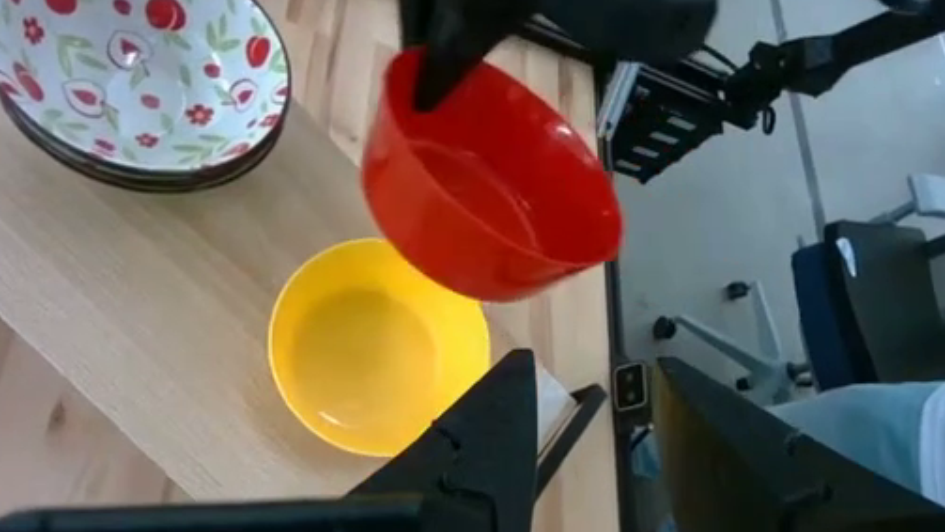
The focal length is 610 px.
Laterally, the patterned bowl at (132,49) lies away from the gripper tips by 8.9 inches left.
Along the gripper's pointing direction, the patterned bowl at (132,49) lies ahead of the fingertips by 9.2 inches.
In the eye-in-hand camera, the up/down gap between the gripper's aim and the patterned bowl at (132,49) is 2.3 inches up.
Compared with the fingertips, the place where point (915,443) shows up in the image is lower.
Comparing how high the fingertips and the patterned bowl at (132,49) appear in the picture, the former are lower.
